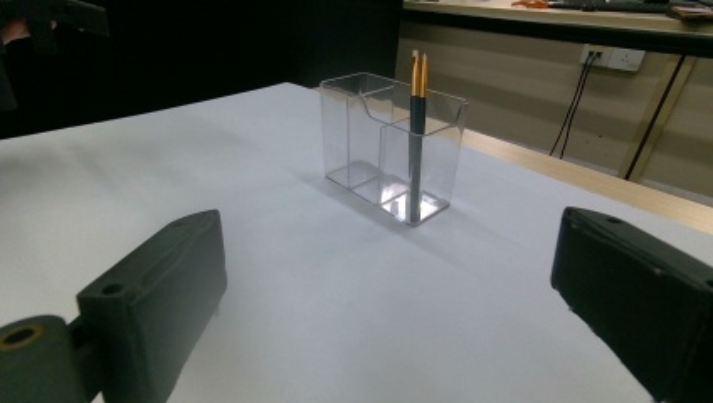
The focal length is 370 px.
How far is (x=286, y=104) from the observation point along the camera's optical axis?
0.591 meters

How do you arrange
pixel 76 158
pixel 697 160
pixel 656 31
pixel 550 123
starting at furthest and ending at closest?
pixel 550 123
pixel 697 160
pixel 656 31
pixel 76 158

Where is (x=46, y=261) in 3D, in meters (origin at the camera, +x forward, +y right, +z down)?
(0.274, -0.234, 0.045)

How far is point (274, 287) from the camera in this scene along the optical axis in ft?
0.831

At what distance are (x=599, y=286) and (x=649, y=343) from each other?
1.2 cm

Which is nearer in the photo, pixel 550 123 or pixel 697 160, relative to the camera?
pixel 697 160

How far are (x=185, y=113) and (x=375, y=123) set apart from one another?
0.384 m

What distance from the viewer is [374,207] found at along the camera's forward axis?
0.341m

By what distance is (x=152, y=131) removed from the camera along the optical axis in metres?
0.489

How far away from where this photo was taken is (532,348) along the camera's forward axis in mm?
213

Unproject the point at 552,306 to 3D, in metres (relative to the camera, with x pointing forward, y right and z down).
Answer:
(0.240, 0.131, 0.069)

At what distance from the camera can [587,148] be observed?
1.337m

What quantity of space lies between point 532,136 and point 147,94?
1.369 metres

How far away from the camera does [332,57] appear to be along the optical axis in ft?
4.363

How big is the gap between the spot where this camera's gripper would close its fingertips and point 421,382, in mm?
125

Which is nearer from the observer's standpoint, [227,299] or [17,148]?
[227,299]

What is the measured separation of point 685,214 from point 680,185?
1135 mm

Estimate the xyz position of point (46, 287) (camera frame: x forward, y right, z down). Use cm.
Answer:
(25.1, -21.4, 6.0)

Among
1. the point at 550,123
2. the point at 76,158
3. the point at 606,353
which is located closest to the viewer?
the point at 606,353

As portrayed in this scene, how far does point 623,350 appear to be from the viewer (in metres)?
0.067

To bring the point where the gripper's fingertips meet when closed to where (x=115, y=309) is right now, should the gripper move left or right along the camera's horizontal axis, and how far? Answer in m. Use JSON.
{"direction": "left", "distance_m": 0.041}

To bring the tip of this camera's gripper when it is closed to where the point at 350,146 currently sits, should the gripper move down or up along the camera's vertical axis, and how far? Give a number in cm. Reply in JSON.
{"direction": "up", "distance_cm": 5.9}

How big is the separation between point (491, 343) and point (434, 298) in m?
0.045

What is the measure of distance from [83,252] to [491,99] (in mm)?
1531

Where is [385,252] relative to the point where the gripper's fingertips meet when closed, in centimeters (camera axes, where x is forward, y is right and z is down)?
(17.4, 1.5, 3.2)

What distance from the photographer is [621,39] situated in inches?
33.84

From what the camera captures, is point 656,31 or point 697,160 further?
point 697,160
